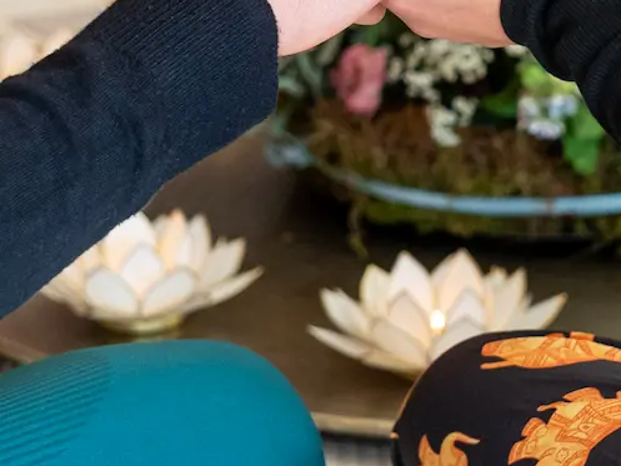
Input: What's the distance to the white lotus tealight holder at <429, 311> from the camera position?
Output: The distance from the camera to the white lotus tealight holder at <429, 311> comes out to 1.18 m.
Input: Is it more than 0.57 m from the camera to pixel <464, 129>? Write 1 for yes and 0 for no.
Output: 1
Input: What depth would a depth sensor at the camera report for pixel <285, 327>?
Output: Judging by eye, pixel <285, 327> is 1.26 m from the camera.
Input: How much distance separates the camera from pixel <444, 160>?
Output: Relative to the camera, pixel <444, 160> sits at a depth of 1.25 m.
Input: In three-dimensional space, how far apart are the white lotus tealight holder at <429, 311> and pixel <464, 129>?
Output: The straight-line distance between the white lotus tealight holder at <429, 311> and pixel <464, 129> is 0.13 m.
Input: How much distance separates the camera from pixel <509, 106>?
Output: The distance between the lens and pixel <509, 106> is 1.25 m.
